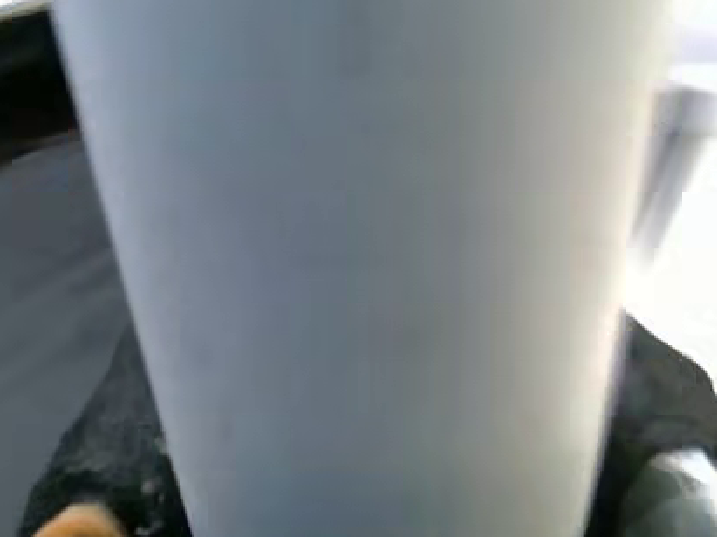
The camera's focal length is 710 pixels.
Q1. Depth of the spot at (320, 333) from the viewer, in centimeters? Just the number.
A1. 5.8

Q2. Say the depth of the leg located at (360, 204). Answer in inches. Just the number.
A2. 2.1

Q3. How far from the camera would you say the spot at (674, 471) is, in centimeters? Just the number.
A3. 6.4

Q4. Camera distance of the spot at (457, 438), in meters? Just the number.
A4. 0.063

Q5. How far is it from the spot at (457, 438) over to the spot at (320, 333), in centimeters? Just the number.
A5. 1.6

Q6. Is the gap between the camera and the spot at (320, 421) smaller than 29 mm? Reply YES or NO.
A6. NO

